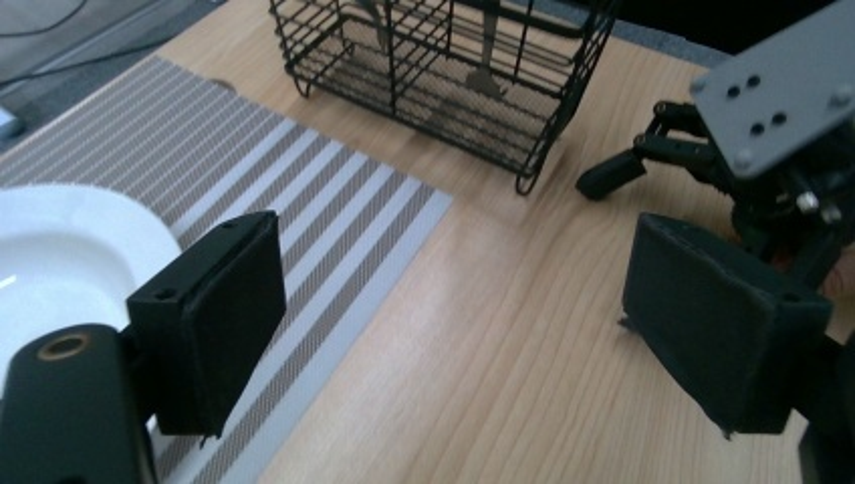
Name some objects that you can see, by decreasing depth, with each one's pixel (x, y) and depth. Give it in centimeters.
1. black wire basket: [497, 81]; 35.0 cm
2. gray striped placemat: [200, 154]; 31.9 cm
3. white plate: [71, 255]; 25.7 cm

